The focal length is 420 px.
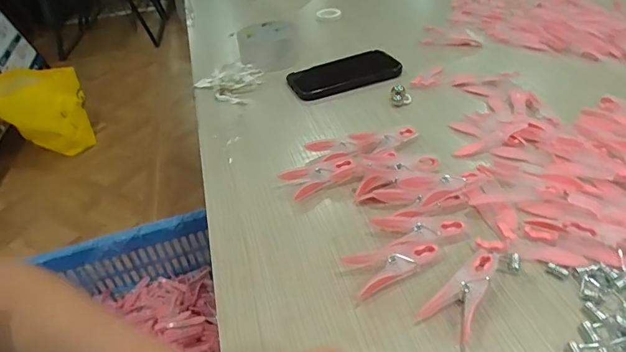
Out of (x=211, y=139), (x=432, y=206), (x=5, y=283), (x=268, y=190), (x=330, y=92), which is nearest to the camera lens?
(x=5, y=283)

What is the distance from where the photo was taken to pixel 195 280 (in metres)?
0.903

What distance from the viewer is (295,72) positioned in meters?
0.606

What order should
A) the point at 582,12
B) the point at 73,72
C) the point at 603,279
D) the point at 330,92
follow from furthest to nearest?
the point at 73,72 → the point at 582,12 → the point at 330,92 → the point at 603,279

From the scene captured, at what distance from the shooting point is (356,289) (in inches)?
12.13

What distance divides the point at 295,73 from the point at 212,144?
0.577 ft

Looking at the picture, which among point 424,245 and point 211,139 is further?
point 211,139

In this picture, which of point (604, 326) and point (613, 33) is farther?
point (613, 33)

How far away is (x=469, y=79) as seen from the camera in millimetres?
553

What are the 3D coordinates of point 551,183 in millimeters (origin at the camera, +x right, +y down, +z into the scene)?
(208, 7, 371)

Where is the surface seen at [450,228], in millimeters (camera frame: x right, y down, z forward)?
(112, 43, 345)

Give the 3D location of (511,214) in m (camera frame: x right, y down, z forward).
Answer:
(0.168, 0.033, 0.359)

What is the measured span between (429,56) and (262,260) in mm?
433

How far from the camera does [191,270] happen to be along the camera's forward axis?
0.922 m

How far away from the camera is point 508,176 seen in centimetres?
39.8

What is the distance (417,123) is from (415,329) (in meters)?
0.276

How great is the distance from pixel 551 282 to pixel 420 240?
96 millimetres

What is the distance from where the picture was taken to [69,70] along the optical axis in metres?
1.499

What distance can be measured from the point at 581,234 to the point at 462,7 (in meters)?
0.585

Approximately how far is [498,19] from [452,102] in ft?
0.875

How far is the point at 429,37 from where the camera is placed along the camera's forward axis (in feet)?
2.140

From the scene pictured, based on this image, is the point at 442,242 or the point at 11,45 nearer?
the point at 442,242

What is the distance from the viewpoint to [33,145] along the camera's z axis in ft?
5.088
